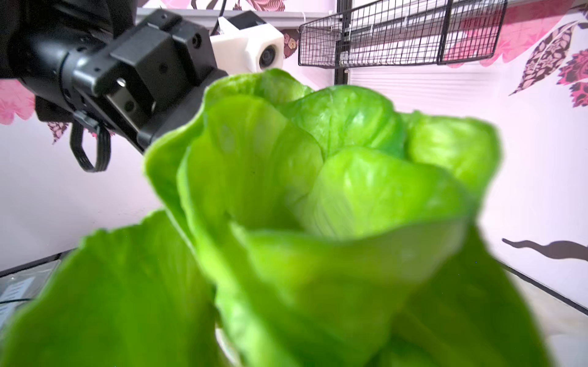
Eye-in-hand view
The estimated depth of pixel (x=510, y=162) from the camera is 37.2 cm.
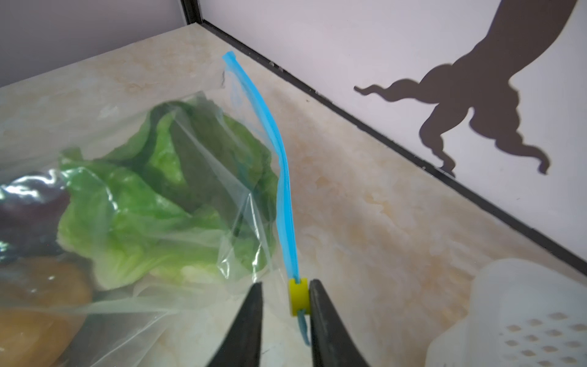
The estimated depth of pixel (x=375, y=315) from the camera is 19.2 cm.
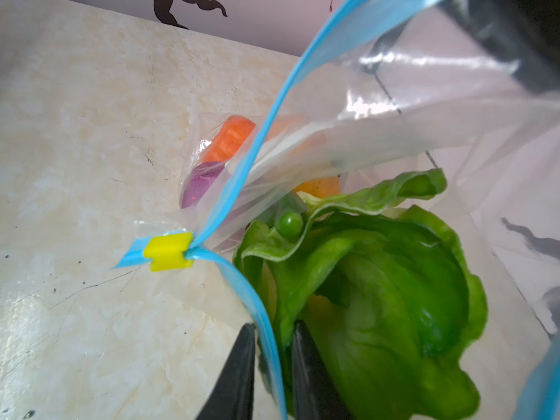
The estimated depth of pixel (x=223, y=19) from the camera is 47.3 cm.
